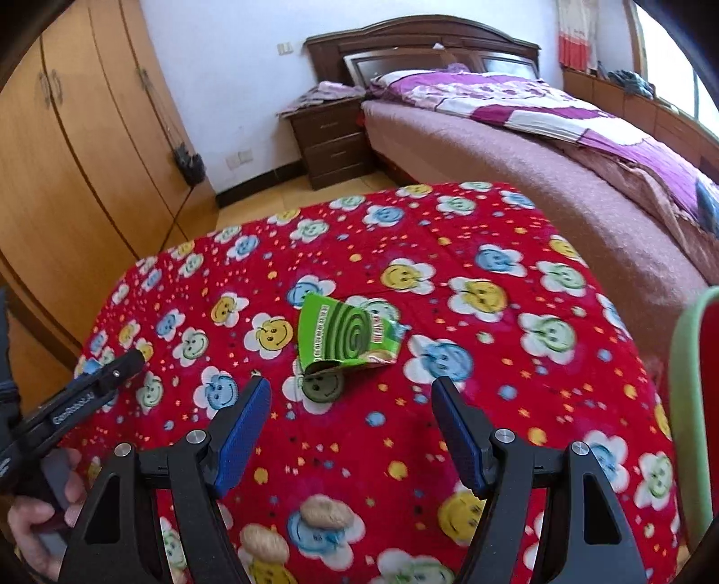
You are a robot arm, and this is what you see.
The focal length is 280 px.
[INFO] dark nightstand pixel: (330, 135)
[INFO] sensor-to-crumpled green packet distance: 17 cm
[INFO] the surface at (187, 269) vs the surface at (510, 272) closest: The surface at (510, 272)
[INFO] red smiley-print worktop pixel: (494, 252)
